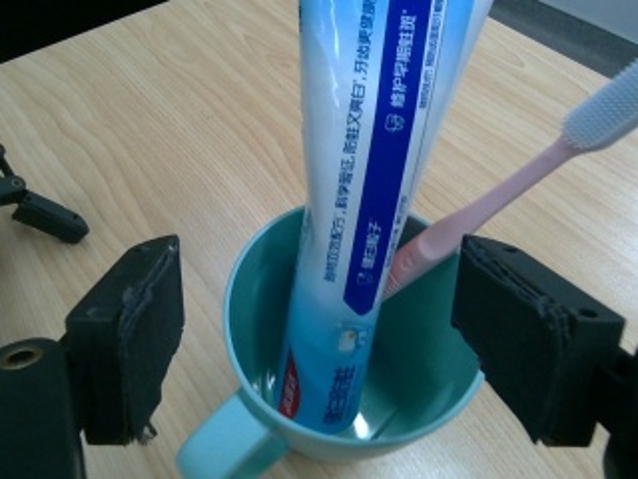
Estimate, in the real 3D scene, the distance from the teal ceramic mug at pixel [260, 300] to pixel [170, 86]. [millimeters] My estimate is 255 mm.
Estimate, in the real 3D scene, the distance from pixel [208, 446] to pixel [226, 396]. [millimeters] My estimate is 98 mm.
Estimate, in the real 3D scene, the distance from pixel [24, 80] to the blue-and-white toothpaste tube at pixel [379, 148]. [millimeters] My estimate is 376 mm.
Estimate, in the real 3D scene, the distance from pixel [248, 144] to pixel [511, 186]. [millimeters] My estimate is 223 mm.
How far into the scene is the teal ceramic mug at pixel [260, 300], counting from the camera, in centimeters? Its depth is about 17.8 cm.
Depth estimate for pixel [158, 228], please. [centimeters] About 27.5 cm from the camera.
